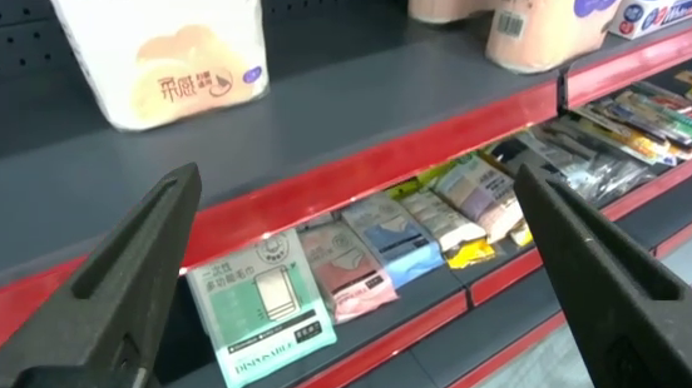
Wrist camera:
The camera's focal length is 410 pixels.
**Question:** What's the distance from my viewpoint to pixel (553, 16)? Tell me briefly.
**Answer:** Close to 0.414 m.

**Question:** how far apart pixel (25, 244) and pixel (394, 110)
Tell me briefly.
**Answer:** ~0.317 m

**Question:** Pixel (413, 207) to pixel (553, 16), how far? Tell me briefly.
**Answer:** Roughly 0.481 m in a straight line.

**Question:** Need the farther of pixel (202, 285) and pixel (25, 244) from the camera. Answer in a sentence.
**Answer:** Pixel (202, 285) is further away.

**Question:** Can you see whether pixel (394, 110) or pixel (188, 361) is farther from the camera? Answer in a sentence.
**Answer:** Pixel (188, 361) lies farther out.

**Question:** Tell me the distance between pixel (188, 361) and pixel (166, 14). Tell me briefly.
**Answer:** Around 0.534 m, point to point.

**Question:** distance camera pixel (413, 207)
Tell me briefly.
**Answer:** 0.845 m or so.

